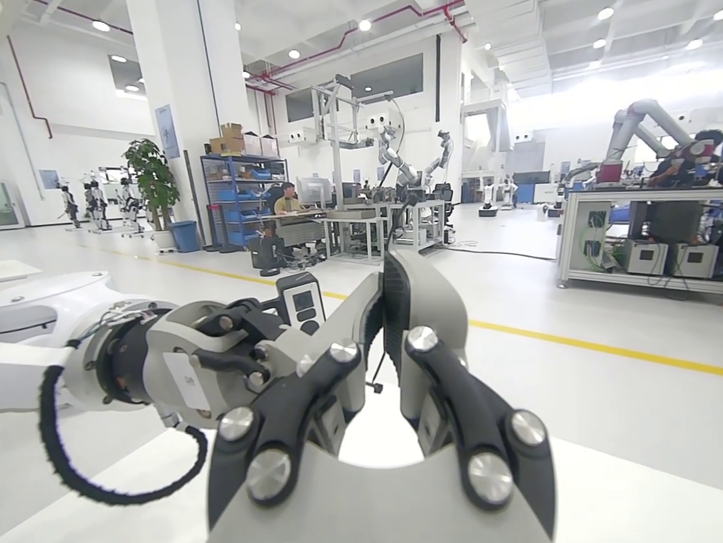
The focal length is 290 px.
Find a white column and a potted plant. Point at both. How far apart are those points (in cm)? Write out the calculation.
White column: at (182, 17), depth ≈ 366.8 cm
Potted plant: at (156, 180), depth ≈ 414.5 cm
Offset in the image plane ≈ 202.6 cm
Depth offset = 414.5 − 366.8 = 47.7 cm
Distance = √(offset in the image plane² + depth offset²) = √(202.6² + 47.7²) = 208.1 cm
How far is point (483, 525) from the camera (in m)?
0.053
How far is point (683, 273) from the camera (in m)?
2.418
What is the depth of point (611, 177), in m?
2.726
